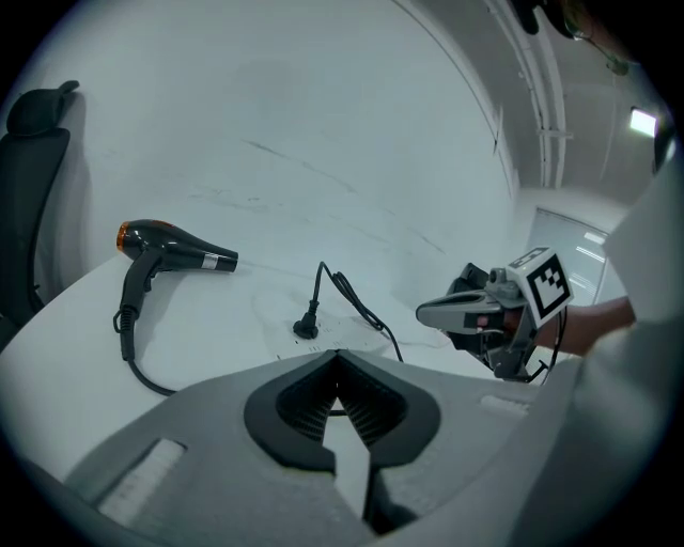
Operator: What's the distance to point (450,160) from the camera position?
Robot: Roughly 59.8 centimetres.
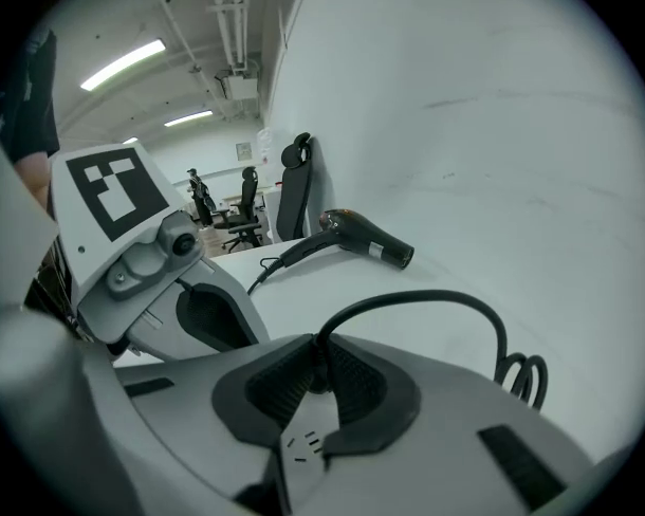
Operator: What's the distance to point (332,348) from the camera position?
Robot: Roughly 9.6 centimetres.
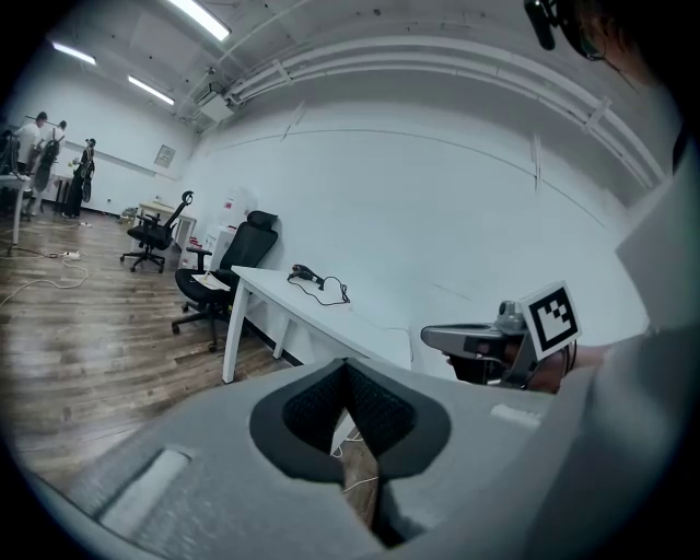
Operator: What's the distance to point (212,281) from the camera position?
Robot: Roughly 112.7 centimetres.
